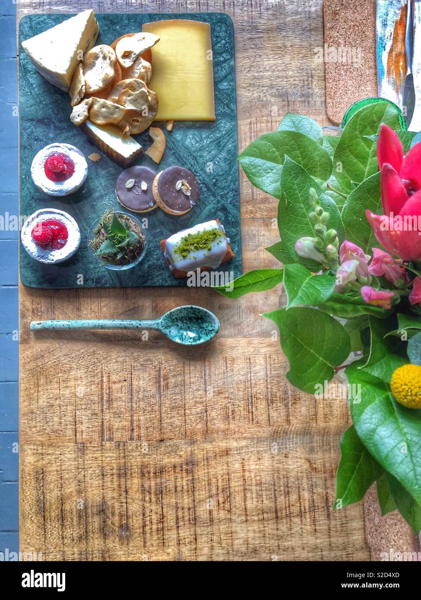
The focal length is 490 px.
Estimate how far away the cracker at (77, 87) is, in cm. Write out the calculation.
Edge pixels: (78, 64), (78, 103)
Physical size ≈ 7.0 cm
Size in pixels = 103 - 64 = 39 px
Depth = focal length × physical size / size in pixels = 490 × 7.0 / 39 = 87.9 cm
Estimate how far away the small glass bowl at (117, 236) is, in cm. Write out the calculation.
Edge pixels: (117, 211), (117, 270)
Physical size ≈ 10.7 cm
Size in pixels = 270 - 211 = 59 px
Depth = focal length × physical size / size in pixels = 490 × 10.7 / 59 = 88.9 cm
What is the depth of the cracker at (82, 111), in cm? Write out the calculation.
Edge pixels: (86, 98), (78, 126)
Physical size ≈ 5.1 cm
Size in pixels = √((86 - 78)² + (126 - 98)²) = 29 px
Depth = focal length × physical size / size in pixels = 490 × 5.1 / 29 = 86.2 cm
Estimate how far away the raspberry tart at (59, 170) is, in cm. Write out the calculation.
Edge pixels: (30, 169), (87, 169)
Physical size ≈ 10.4 cm
Size in pixels = 87 - 30 = 57 px
Depth = focal length × physical size / size in pixels = 490 × 10.4 / 57 = 89.4 cm
